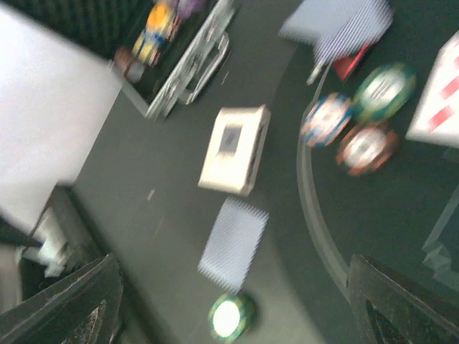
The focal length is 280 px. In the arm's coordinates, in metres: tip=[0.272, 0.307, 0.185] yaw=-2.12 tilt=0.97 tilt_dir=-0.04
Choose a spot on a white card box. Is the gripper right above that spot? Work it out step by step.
White card box: at (233, 157)
Where the gripper would land: (357, 273)
Error right in the image ≈ -0.110 m
Error up in the image ≈ 0.124 m
Image right, in the arm's axes = (cos(yaw), sin(yaw)) = (cos(-2.12), sin(-2.12)) = (-0.522, -0.853)
Image up, in the arm's axes = (-sin(yaw), cos(yaw)) = (0.853, -0.522)
Move = error right × image right + error up × image up = -0.110 × (-0.522, -0.853) + 0.124 × (0.853, -0.522) = (0.163, 0.029) m
Target = tip + move = (0.272, 0.307) + (0.163, 0.029) = (0.435, 0.336) m
Distance to move = √(0.163² + 0.029²) = 0.166 m
Lined up (within 0.02 m)? 0.166 ≥ 0.02, so no
